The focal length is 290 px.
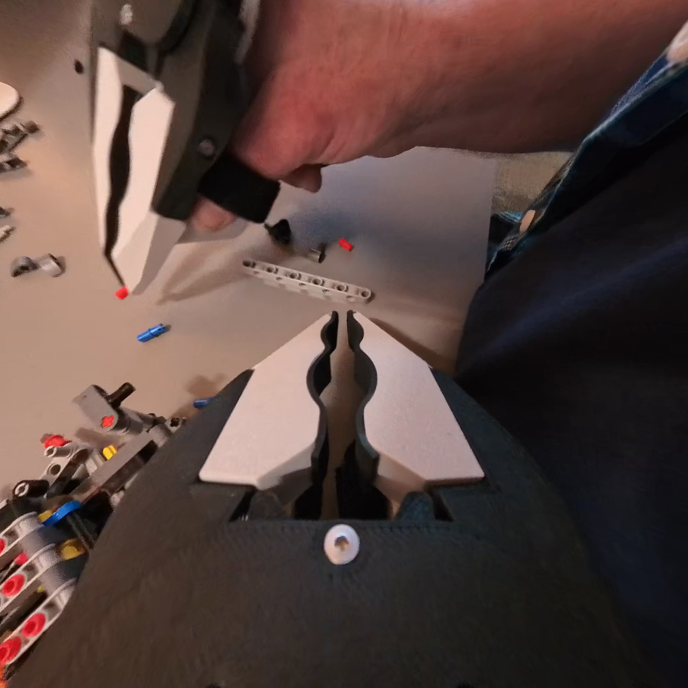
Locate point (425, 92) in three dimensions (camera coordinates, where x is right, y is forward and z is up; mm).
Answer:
(37, 131, 114)

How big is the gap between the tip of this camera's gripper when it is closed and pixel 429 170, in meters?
0.173

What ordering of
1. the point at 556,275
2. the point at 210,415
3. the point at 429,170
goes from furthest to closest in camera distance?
the point at 429,170 → the point at 556,275 → the point at 210,415

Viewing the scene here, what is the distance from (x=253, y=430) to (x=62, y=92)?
40.1 centimetres

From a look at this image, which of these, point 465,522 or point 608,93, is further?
point 608,93

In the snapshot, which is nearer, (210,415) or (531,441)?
(210,415)

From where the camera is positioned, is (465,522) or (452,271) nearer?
(465,522)

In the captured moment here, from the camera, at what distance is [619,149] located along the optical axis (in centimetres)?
12.0

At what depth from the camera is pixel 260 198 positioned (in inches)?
5.35

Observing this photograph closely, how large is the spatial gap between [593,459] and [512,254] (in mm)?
133

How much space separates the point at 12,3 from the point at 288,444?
61.3 centimetres

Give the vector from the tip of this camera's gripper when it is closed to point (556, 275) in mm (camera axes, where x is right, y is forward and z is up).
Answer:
(96, -22, 15)

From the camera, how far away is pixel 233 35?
0.090 m

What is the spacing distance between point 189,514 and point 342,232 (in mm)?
197

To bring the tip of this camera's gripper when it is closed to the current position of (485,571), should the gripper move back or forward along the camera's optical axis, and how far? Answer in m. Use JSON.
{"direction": "back", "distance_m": 0.106}

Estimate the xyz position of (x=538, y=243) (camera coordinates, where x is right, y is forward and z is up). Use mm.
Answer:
(104, 154, 54)

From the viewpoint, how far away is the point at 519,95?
146mm

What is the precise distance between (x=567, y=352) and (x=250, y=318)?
165 mm

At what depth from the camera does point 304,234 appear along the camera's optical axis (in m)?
0.212

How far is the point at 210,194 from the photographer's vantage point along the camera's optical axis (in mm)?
126

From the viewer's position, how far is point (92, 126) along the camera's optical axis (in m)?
0.134

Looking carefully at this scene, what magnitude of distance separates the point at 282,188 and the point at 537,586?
257 millimetres

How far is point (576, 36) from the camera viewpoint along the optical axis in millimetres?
131

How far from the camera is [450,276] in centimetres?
20.0

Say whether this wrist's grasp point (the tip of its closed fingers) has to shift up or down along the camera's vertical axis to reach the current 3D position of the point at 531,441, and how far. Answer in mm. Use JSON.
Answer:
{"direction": "down", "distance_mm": 55}

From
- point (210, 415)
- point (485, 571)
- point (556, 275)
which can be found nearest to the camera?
point (485, 571)

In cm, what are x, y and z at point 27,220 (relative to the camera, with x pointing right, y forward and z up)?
(-22.9, 20.9, 8.9)
